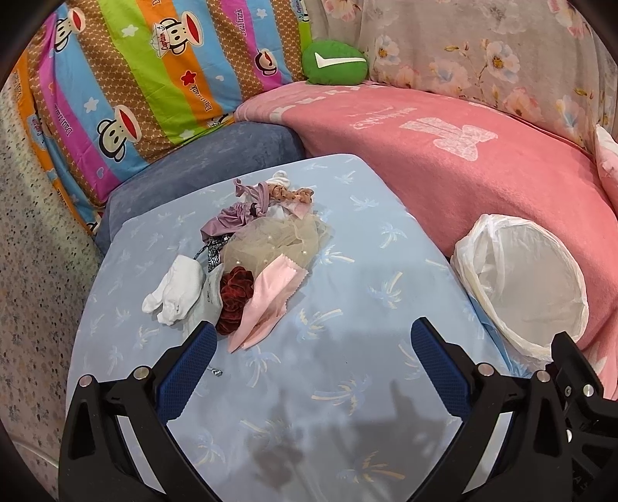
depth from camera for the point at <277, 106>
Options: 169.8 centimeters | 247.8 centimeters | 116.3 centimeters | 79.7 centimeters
79.7 centimeters
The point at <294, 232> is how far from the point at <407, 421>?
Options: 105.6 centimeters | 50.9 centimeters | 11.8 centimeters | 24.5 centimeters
24.5 centimeters
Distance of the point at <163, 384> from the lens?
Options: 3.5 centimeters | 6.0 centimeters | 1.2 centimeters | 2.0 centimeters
6.0 centimeters
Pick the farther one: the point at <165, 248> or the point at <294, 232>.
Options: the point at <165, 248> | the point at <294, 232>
the point at <165, 248>
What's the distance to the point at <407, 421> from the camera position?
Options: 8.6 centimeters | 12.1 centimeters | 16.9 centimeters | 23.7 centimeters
16.9 centimeters
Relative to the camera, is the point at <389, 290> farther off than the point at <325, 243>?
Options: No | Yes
No
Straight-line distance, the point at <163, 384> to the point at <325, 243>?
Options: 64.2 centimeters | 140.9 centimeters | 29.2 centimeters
29.2 centimeters
